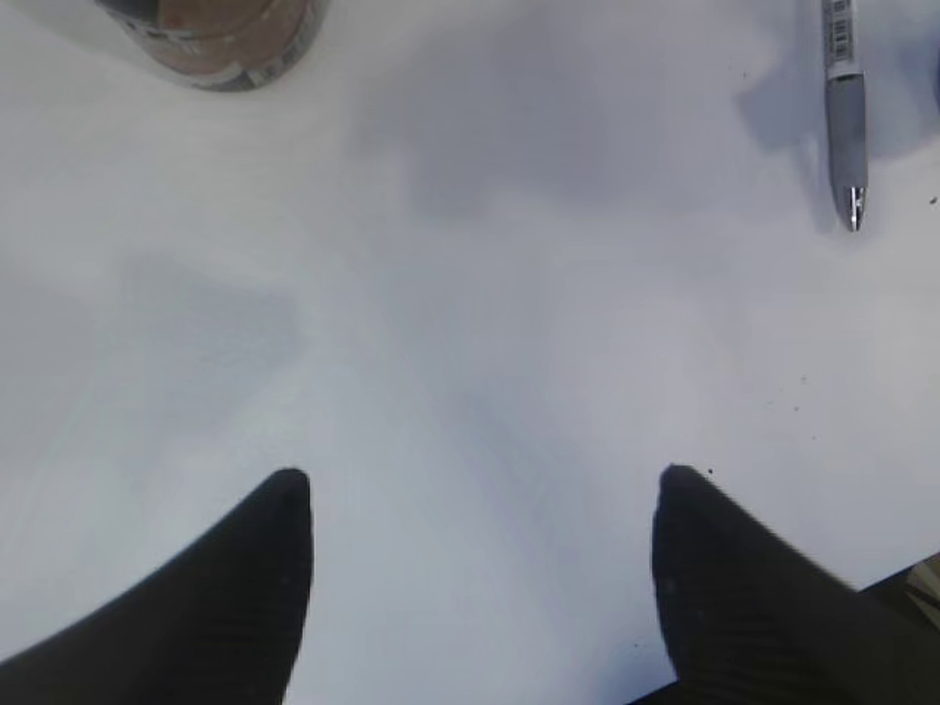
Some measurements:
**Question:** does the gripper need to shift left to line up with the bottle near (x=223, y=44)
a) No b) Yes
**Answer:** b

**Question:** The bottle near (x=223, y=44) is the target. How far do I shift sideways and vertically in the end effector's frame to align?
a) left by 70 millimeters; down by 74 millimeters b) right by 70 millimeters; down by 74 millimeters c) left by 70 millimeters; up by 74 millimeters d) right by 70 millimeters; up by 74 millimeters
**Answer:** c

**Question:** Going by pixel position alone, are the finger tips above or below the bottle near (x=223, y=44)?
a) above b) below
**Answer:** b

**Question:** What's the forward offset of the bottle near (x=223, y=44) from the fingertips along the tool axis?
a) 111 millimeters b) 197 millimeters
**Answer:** a

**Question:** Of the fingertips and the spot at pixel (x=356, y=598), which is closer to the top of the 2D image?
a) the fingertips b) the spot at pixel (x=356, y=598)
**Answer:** a

